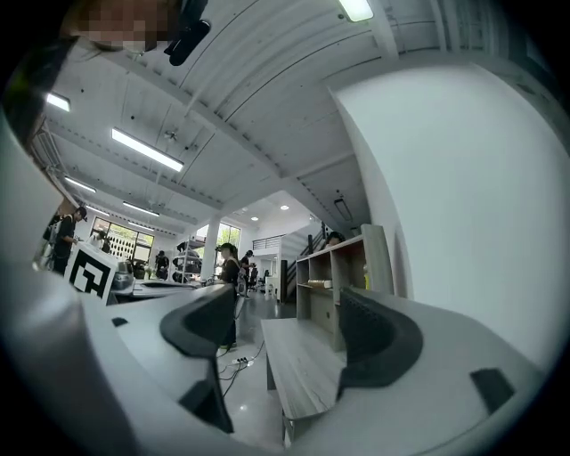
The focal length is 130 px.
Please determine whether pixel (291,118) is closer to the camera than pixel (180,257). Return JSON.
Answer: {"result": true}
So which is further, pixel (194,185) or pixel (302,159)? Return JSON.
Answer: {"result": "pixel (194,185)"}
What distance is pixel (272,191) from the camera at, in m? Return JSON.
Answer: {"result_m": 2.46}
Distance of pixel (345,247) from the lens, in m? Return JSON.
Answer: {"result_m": 0.61}
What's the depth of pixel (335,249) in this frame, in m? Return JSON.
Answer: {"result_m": 0.67}
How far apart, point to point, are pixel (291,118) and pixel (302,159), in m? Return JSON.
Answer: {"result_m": 0.71}
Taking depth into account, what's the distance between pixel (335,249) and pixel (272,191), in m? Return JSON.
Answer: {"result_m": 1.99}
